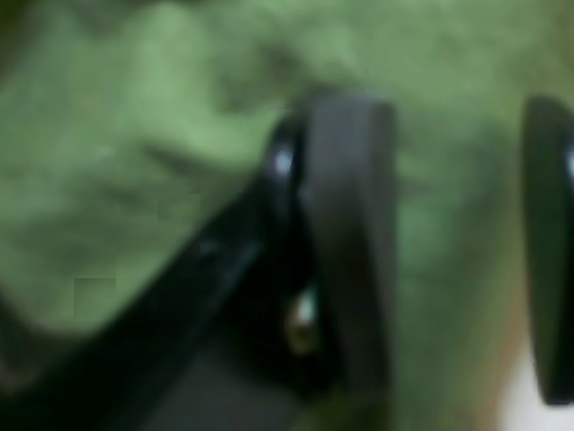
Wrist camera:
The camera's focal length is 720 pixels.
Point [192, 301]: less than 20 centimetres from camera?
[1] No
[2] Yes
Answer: 2
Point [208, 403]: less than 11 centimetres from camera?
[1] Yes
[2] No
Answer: 1
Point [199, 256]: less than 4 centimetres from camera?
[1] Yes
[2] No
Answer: 2
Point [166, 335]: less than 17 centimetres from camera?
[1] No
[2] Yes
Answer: 2
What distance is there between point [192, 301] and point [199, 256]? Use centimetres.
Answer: 0.9 centimetres
